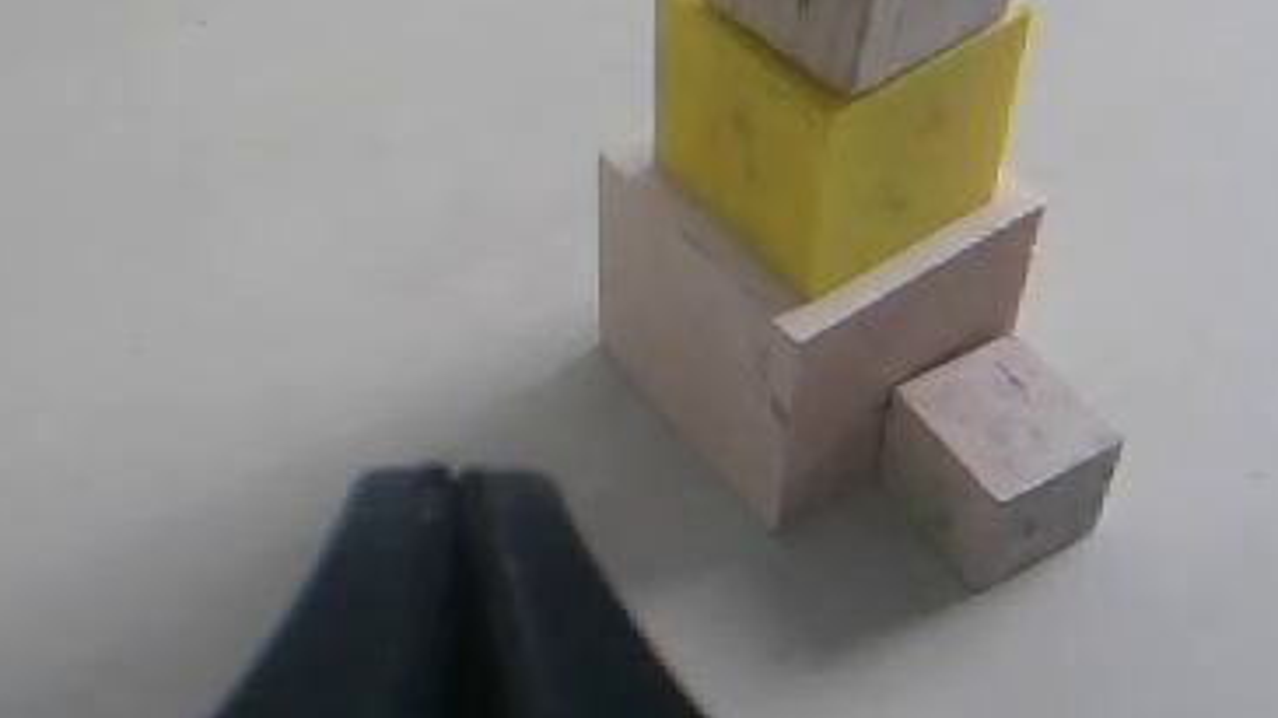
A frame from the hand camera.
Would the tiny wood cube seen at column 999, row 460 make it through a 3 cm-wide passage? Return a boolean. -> False
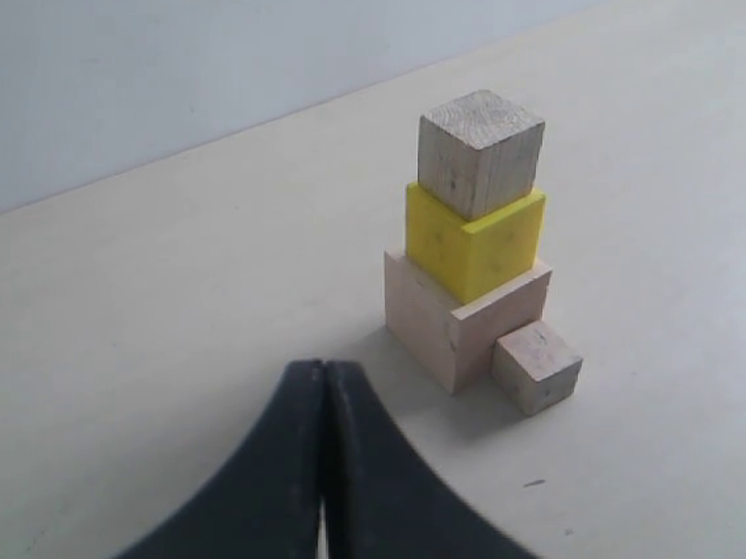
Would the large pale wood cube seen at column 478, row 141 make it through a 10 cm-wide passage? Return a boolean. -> True
